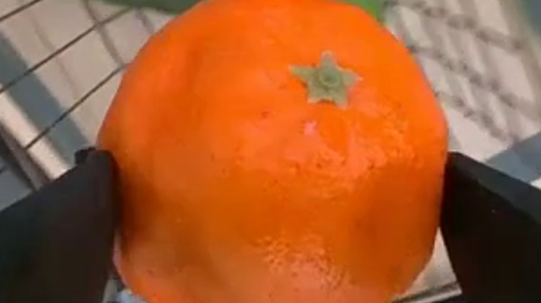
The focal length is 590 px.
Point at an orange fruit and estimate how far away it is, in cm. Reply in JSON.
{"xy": [278, 152], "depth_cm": 9.1}
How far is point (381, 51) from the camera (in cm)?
10.2
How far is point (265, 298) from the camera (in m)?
0.094
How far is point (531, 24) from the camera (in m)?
0.301
